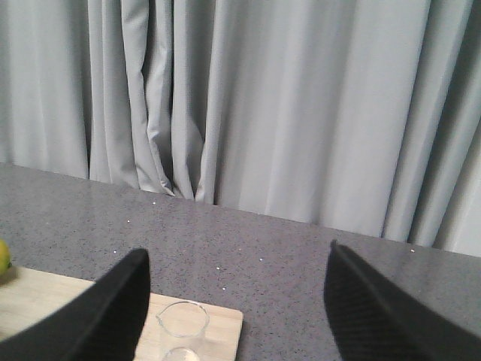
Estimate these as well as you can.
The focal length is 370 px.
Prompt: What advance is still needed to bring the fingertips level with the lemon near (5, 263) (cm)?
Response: Roughly 28.8 cm

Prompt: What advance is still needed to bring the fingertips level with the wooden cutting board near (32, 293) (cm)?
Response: Roughly 27.2 cm

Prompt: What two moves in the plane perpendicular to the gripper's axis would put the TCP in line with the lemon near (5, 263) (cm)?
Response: 28.5 cm left, then 19.1 cm down

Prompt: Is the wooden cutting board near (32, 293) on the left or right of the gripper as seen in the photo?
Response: Left

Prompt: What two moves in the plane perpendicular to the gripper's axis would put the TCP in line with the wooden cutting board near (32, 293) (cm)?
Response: 25.0 cm left, then 22.2 cm down

